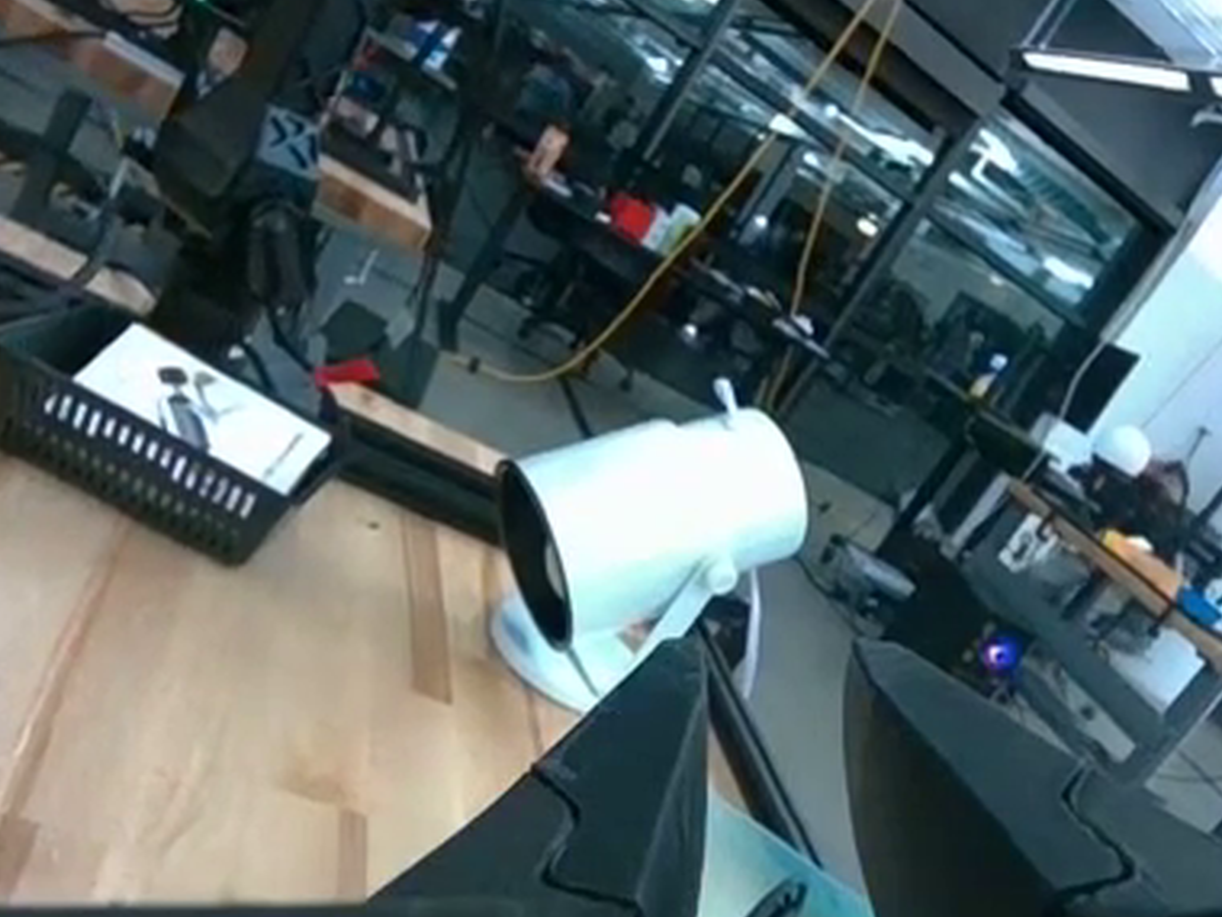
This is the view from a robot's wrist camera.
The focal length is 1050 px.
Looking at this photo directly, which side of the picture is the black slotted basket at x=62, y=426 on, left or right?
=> Left.
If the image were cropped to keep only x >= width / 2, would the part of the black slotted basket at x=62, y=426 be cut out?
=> Yes.
